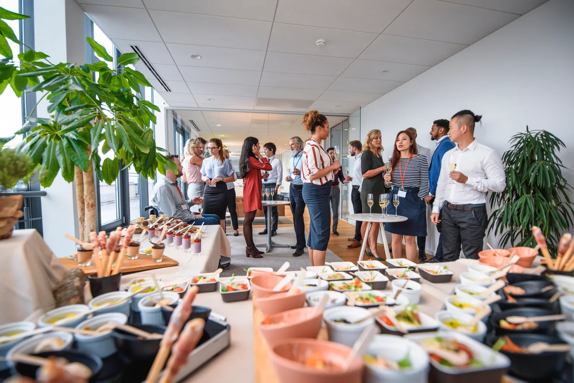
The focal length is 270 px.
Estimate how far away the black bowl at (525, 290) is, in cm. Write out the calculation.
Edges: (502, 289), (555, 290)
True size ≈ 15.5 cm
Apparent size = √((555 − 502)² + (290 − 289)²) = 53 px
Distance = focal length × true size / apparent size = 270 × 15.5 / 53 = 79.0 cm
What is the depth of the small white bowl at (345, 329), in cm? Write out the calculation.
Edges: (324, 320), (374, 320)
True size ≈ 11.4 cm
Apparent size = 374 − 324 = 50 px
Distance = focal length × true size / apparent size = 270 × 11.4 / 50 = 61.6 cm
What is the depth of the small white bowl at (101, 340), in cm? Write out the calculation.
Edges: (77, 348), (127, 316)
True size ≈ 12.5 cm
Apparent size = √((127 − 77)² + (348 − 316)²) = 59 px
Distance = focal length × true size / apparent size = 270 × 12.5 / 59 = 57.2 cm
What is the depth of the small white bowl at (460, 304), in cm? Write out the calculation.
Edges: (445, 301), (480, 308)
True size ≈ 10.0 cm
Apparent size = √((480 − 445)² + (308 − 301)²) = 36 px
Distance = focal length × true size / apparent size = 270 × 10.0 / 36 = 75.0 cm
